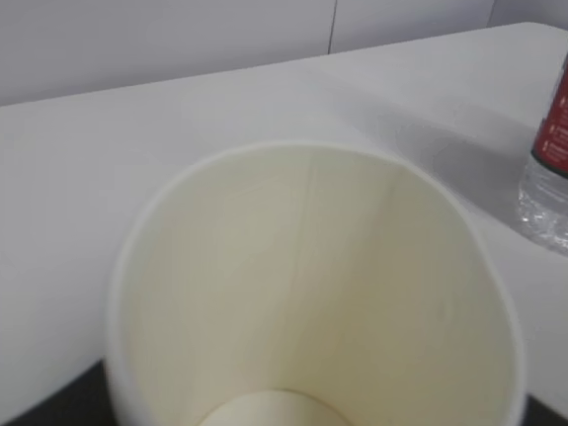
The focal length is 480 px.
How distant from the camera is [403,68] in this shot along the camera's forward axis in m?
0.444

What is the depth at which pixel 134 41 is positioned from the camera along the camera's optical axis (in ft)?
1.170

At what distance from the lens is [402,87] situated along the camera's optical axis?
0.410 metres

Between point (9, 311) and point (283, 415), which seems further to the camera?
point (9, 311)

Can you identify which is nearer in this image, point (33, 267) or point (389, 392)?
point (389, 392)

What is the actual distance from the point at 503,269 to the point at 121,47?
0.961 ft

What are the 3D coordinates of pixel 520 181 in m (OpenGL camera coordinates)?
(0.145, 0.019, -0.298)

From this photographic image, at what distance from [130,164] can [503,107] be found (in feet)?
0.974

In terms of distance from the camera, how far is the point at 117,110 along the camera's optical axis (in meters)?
0.329

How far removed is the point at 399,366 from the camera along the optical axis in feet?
0.381

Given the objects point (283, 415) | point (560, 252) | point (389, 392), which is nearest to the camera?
point (389, 392)

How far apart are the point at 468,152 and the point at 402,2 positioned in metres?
0.251

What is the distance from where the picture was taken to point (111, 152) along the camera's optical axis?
28.4cm

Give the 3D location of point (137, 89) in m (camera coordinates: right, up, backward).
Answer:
(-0.108, 0.091, -0.358)

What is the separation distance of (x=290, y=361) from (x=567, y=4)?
0.671 meters

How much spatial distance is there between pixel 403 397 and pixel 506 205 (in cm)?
19.7

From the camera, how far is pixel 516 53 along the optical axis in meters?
0.515

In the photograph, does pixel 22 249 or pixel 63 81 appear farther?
pixel 63 81

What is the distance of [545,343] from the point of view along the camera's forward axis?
197 millimetres

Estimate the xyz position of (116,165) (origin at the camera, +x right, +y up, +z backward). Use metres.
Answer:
(-0.094, 0.027, -0.274)

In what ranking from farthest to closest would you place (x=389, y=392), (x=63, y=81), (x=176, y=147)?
1. (x=63, y=81)
2. (x=176, y=147)
3. (x=389, y=392)

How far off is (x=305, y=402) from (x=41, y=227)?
0.481 feet

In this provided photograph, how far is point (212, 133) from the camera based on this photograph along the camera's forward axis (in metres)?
0.315
